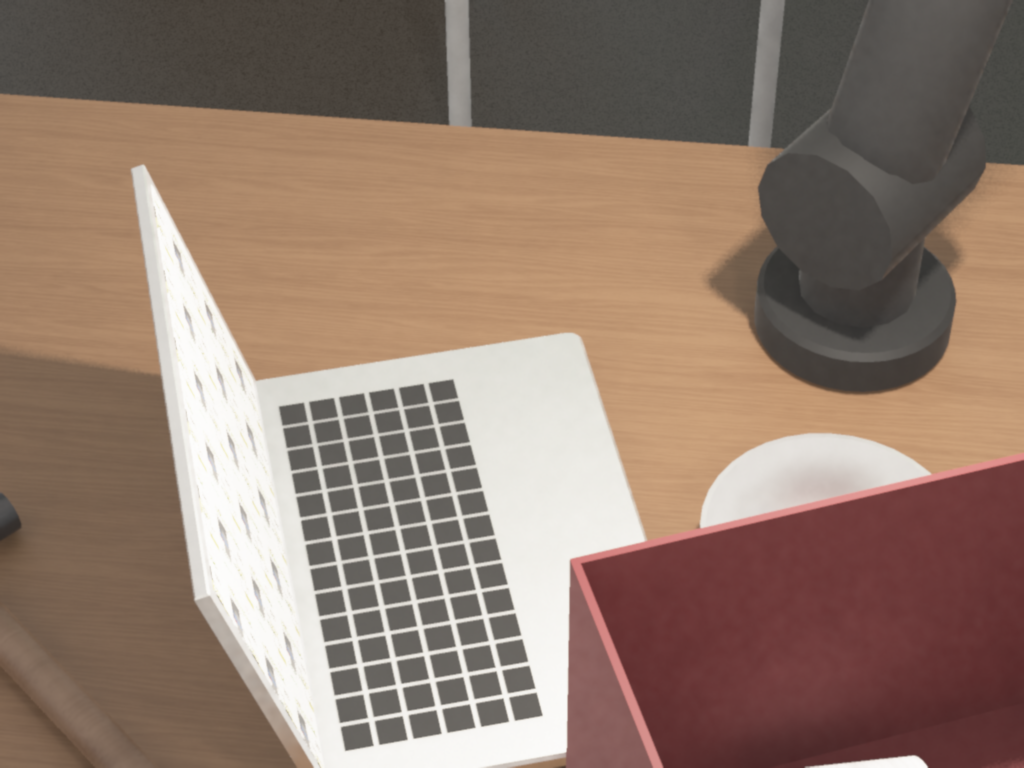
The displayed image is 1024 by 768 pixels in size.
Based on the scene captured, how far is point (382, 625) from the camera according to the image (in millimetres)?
1329

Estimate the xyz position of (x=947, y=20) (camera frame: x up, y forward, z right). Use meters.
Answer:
(0.198, 1.263, 0.237)

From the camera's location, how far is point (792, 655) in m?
1.199

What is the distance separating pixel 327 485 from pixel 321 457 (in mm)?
23

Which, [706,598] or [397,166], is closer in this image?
[706,598]

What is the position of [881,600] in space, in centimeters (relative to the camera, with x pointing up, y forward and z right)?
(-11.1, 118.7, 18.9)

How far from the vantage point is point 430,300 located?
1530 mm

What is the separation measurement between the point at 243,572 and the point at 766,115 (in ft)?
5.897

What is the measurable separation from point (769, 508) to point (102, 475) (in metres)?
0.408

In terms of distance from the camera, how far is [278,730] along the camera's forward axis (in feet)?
3.927

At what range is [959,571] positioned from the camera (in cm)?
118.9

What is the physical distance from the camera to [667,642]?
115.9 centimetres

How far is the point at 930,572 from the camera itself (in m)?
1.182

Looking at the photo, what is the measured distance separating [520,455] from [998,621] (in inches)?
12.80

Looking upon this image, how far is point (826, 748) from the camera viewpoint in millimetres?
1274

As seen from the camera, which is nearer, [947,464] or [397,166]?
[947,464]

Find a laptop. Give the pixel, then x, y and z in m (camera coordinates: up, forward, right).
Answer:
(387, 530), at (-0.087, 1.379, -0.074)

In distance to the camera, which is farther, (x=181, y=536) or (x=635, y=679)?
(x=181, y=536)
